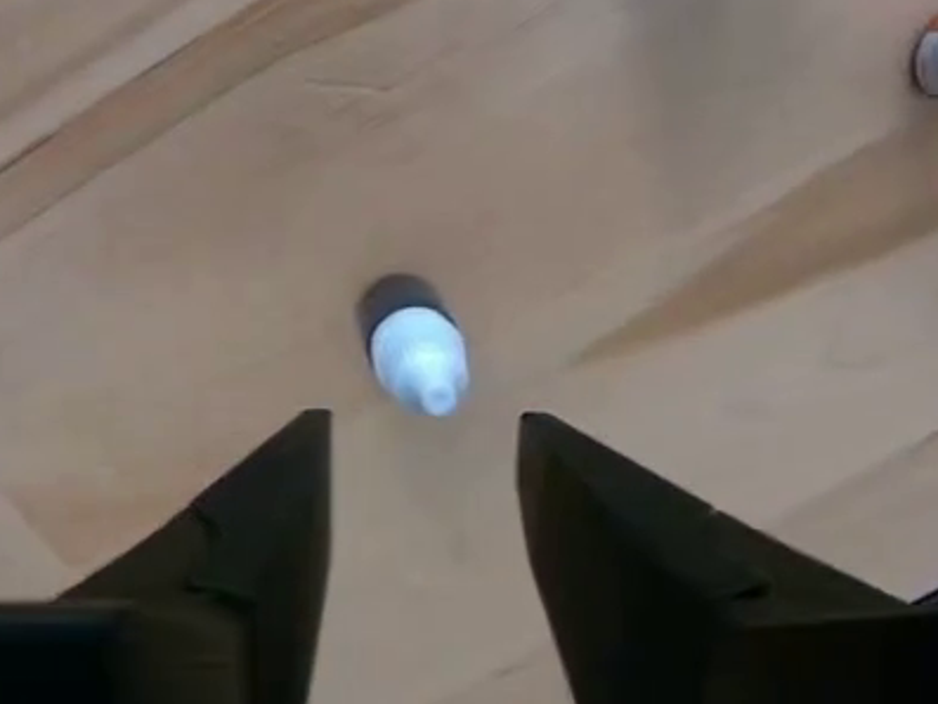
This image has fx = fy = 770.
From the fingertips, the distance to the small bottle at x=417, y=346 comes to 1.4 inches.
